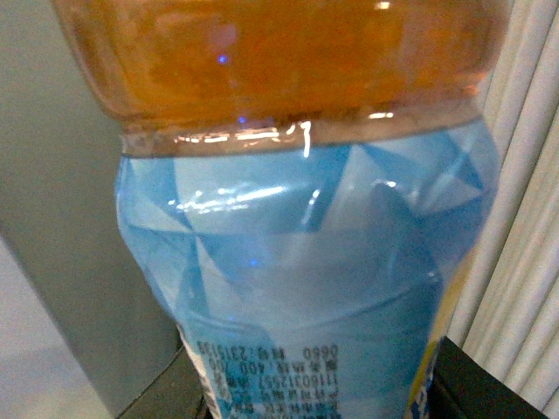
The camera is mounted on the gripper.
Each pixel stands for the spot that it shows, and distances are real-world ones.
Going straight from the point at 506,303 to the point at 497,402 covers 42 centimetres.
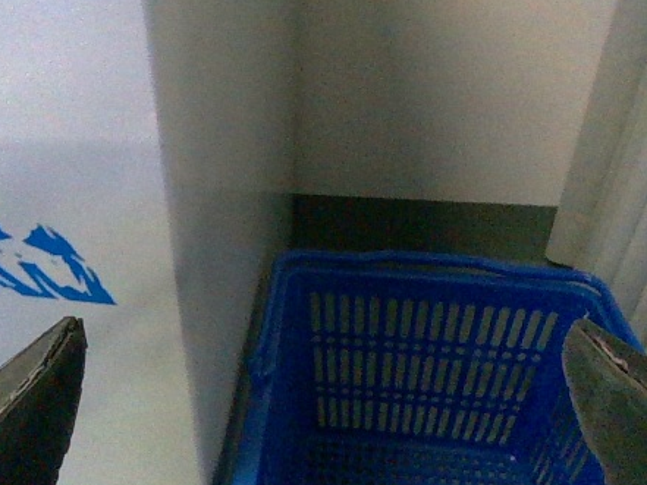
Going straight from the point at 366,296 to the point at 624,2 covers 42 centimetres.
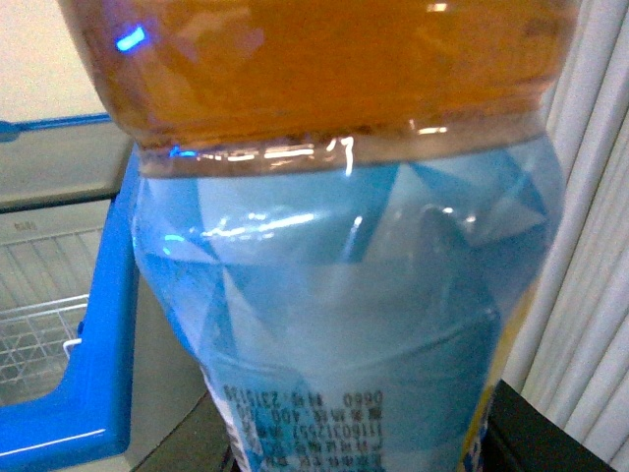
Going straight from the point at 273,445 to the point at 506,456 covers 4 centimetres.
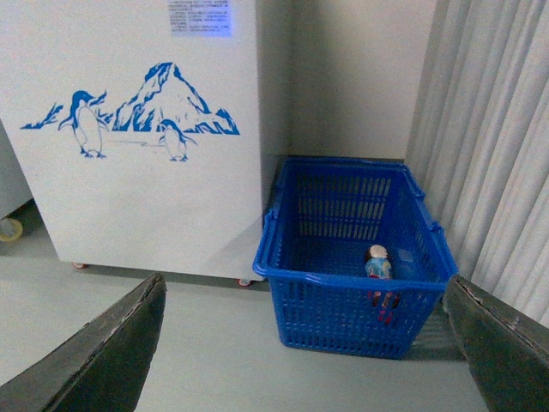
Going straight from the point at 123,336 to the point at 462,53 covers 84 centimetres.
